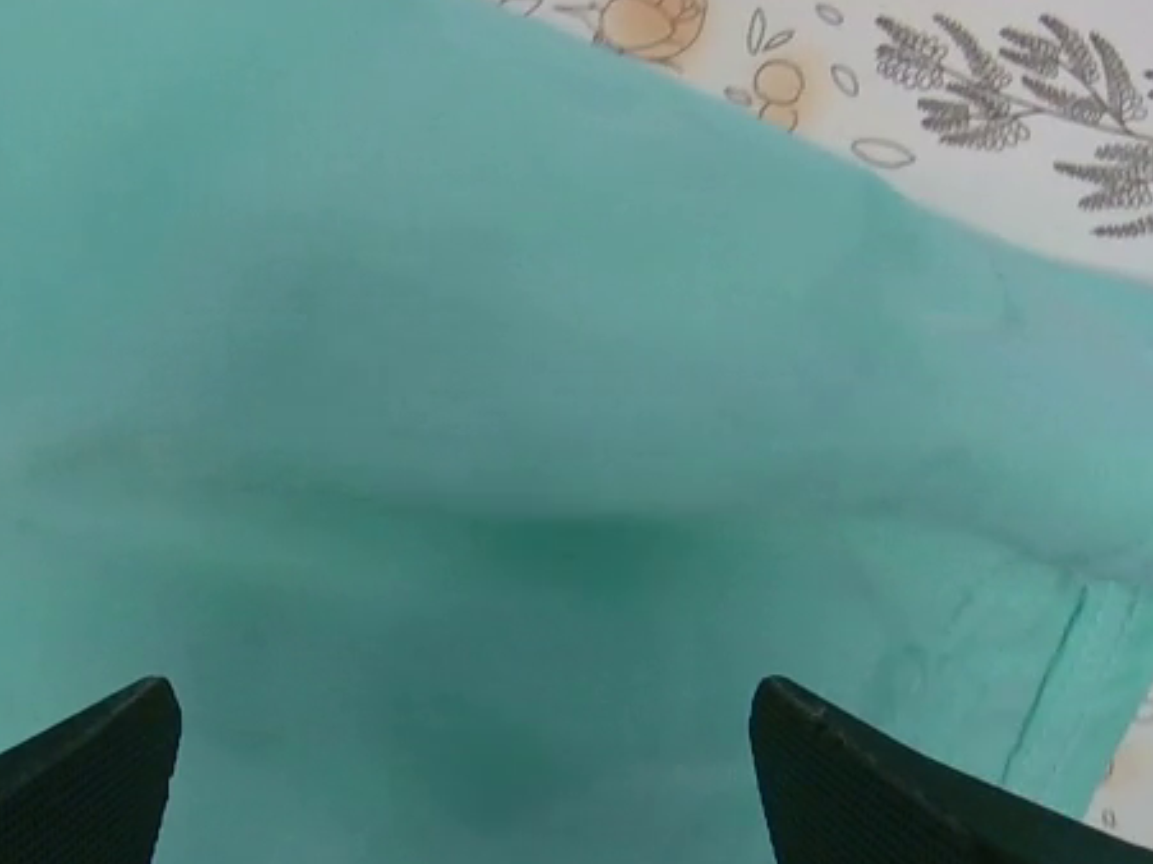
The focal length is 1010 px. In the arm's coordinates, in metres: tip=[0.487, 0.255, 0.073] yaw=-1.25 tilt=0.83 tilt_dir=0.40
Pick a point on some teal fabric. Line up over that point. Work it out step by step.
Teal fabric: pixel (297, 336)
Spot straight below the gripper: (485, 656)
Gap right in the image ≈ -0.036 m
Gap up in the image ≈ 0.062 m
Image right, in the arm's axes = (cos(yaw), sin(yaw)) = (cos(-1.25), sin(-1.25)) = (0.315, -0.949)
Image up, in the arm's axes = (-sin(yaw), cos(yaw)) = (0.949, 0.315)
Move = gap right * image right + gap up * image up = -0.036 * (0.315, -0.949) + 0.062 * (0.949, 0.315) = (0.047, 0.054) m
New position = tip + move = (0.487, 0.255) + (0.047, 0.054) = (0.534, 0.309) m
Distance to move = sqrt(0.047^2 + 0.054^2) = 0.072 m
Lined up to begin with (within 0.02 m)? 0.072 >= 0.02, so no
